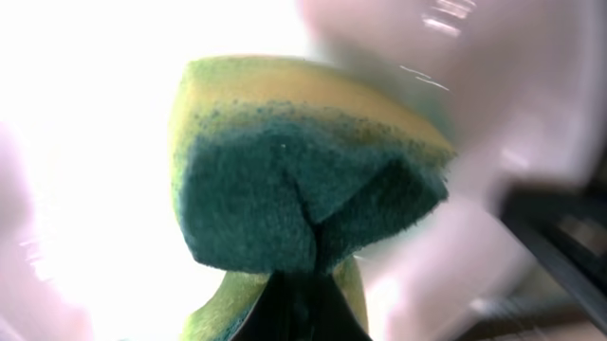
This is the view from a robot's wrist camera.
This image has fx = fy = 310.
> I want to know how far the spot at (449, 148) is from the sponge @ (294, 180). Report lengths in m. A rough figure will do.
0.07 m
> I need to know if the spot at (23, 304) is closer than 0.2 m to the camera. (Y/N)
Y
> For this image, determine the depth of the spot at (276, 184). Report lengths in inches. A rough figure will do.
3 in
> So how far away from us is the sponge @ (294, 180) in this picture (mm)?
82 mm
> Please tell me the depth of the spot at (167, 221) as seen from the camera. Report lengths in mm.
109 mm
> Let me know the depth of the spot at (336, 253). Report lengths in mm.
88 mm
